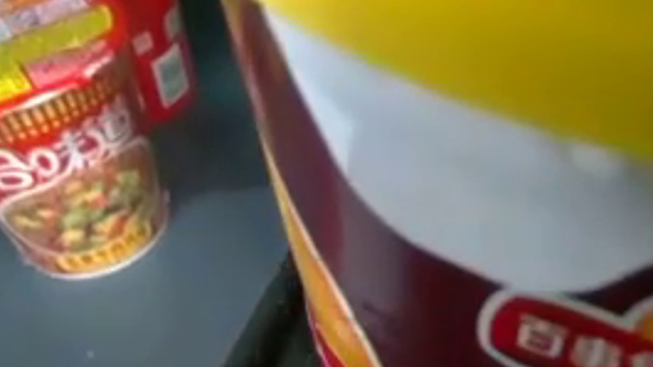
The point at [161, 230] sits 40.5 centimeters from the camera.
